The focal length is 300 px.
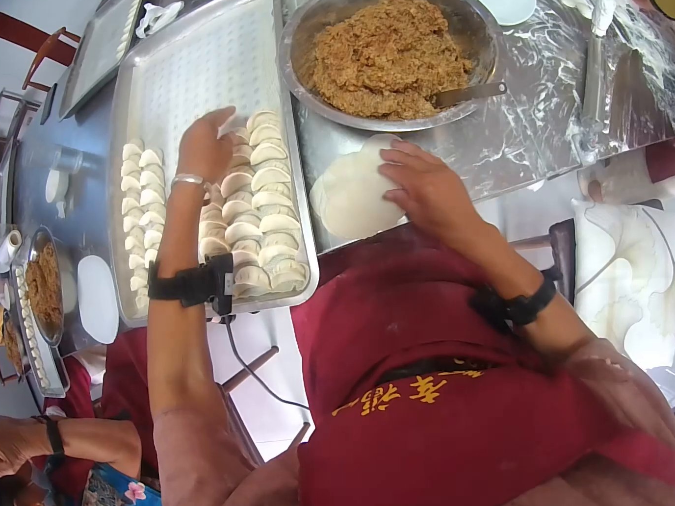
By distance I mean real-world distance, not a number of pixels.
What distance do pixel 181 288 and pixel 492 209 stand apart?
3.139ft

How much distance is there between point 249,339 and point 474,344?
2.995 ft

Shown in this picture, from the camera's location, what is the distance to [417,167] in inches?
12.35

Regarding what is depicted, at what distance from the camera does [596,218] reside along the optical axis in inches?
16.85

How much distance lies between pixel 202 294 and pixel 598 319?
2.149 ft

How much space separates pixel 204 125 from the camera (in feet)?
0.994

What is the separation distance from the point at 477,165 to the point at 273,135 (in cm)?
28.1

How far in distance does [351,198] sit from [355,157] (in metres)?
0.055

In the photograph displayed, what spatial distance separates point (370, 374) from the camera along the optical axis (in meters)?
0.316

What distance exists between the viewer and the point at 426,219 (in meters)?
0.310

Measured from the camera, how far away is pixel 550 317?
0.257m

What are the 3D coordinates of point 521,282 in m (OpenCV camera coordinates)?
(0.190, 0.030, 0.272)

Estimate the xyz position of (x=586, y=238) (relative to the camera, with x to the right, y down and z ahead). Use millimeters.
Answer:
(471, -32, 431)

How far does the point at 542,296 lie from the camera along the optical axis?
0.873 feet

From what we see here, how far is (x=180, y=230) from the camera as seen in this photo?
0.273m

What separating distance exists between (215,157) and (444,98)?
276 mm

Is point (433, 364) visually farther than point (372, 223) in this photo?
No

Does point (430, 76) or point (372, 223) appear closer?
point (430, 76)

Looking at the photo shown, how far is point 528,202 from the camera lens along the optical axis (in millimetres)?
877

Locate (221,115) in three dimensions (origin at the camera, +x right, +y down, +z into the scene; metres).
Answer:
(-0.142, -0.164, 0.318)
